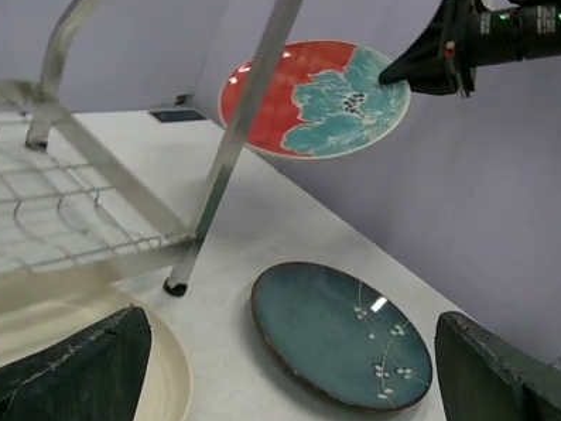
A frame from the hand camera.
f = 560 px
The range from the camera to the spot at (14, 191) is 58.6 cm.
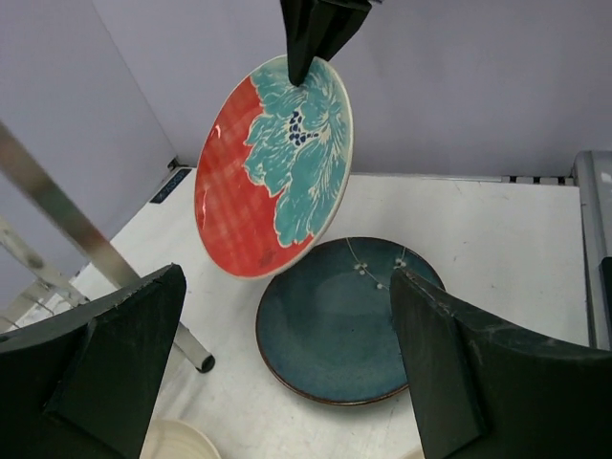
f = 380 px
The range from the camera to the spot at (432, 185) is 55.7 cm.
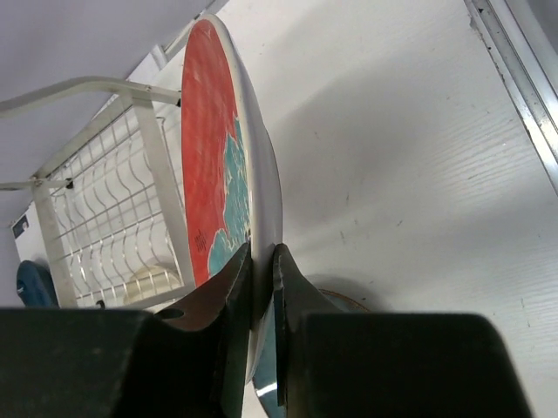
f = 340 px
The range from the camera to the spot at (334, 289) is 38.7 cm.
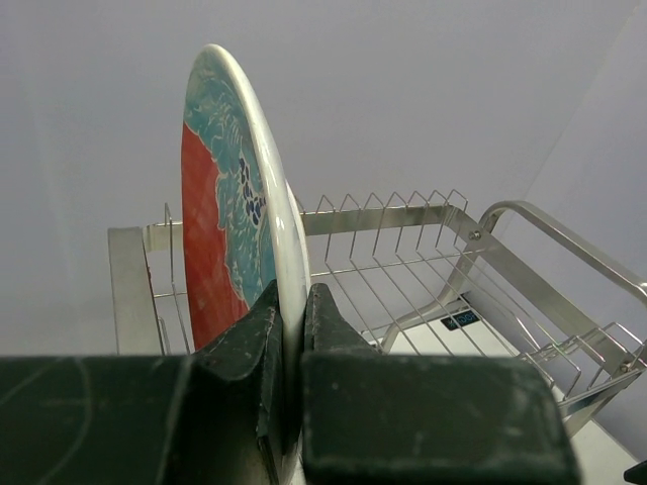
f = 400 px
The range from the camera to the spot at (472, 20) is 49.6 cm.
